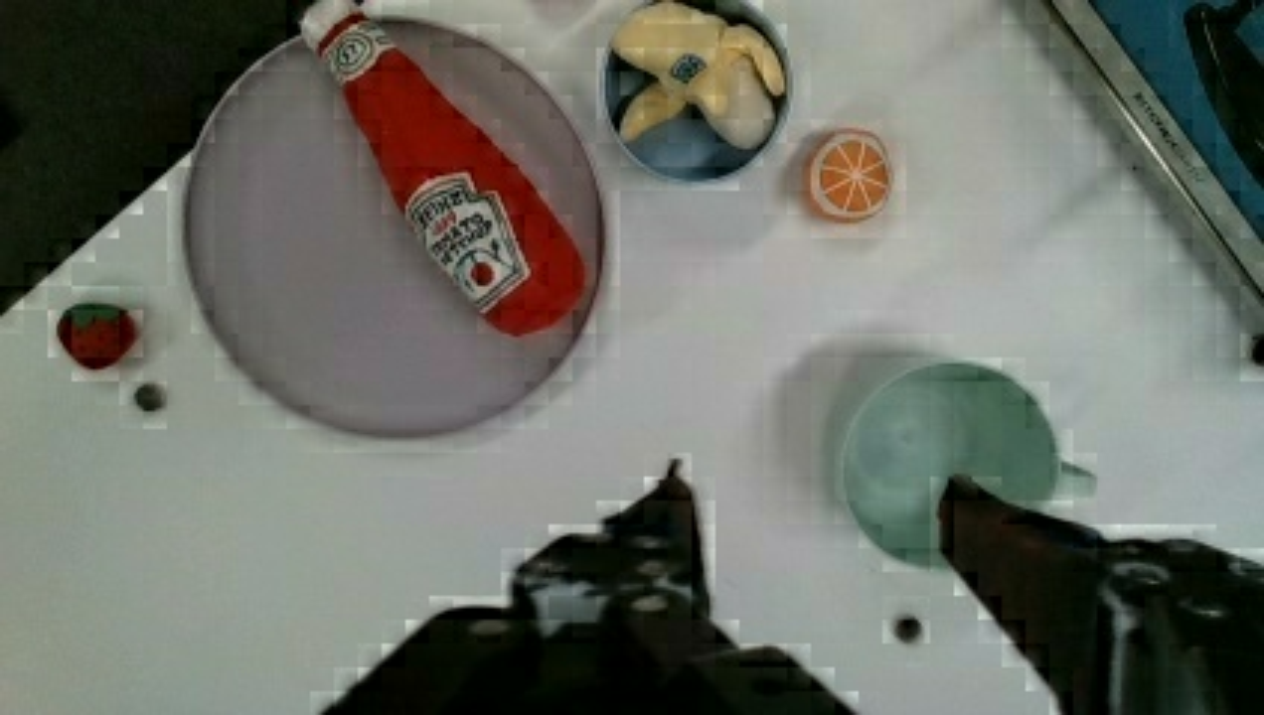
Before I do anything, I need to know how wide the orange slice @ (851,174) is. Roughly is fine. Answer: 51 mm.
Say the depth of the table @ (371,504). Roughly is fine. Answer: 577 mm.
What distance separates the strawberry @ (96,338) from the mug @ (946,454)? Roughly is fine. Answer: 521 mm.
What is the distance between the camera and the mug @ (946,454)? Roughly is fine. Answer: 571 mm.
